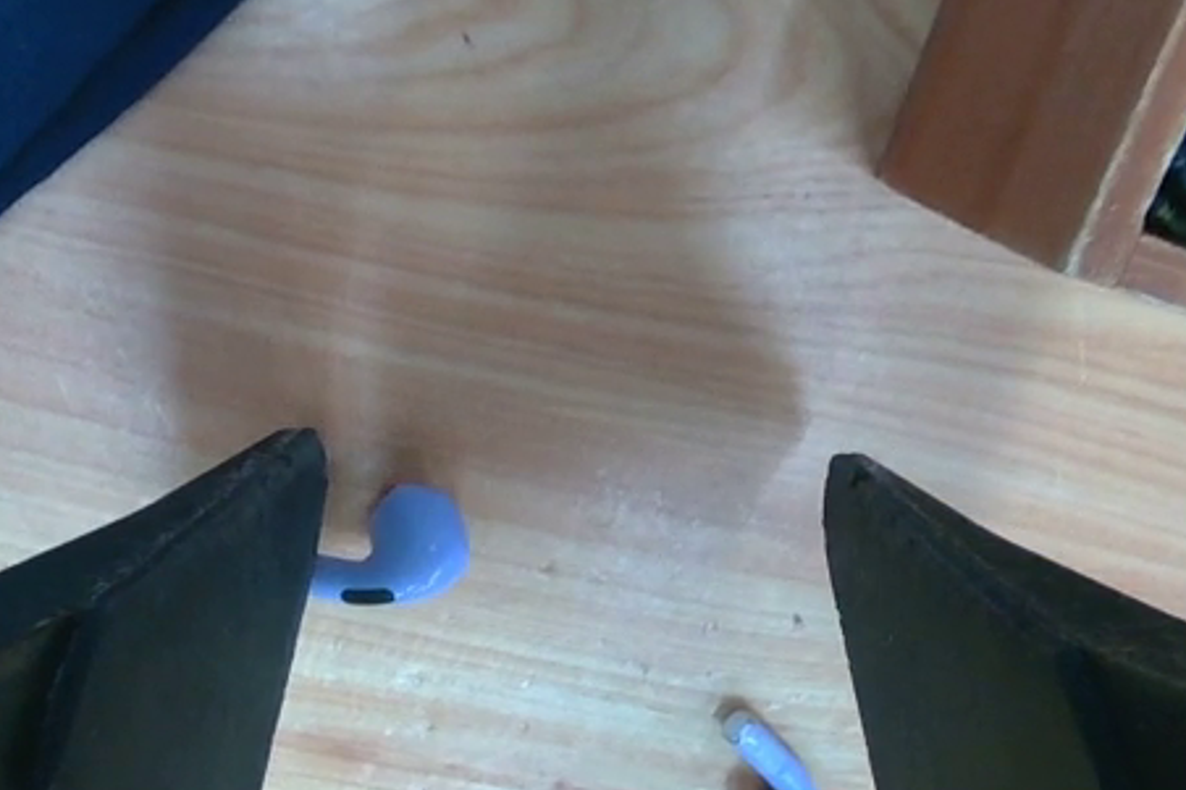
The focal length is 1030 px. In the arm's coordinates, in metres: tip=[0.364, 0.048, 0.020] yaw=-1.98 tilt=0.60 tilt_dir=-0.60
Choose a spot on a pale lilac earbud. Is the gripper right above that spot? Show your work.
Pale lilac earbud: at (415, 528)
Where the gripper would land: (559, 441)
Gap right in the image ≈ -0.022 m
Gap up in the image ≈ -0.010 m
Image right, in the arm's axes = (cos(yaw), sin(yaw)) = (cos(-1.98), sin(-1.98)) = (-0.398, -0.917)
Image up, in the arm's axes = (-sin(yaw), cos(yaw)) = (0.917, -0.398)
Move = gap right · image right + gap up · image up = -0.022 · (-0.398, -0.917) + (-0.010) · (0.917, -0.398) = (0.000, 0.024) m
New position = tip + move = (0.364, 0.048) + (0.000, 0.024) = (0.364, 0.072) m
Distance to move = √(0.000² + 0.024²) = 0.024 m
Lined up (within 0.02 m)? 0.024 ≥ 0.02, so no
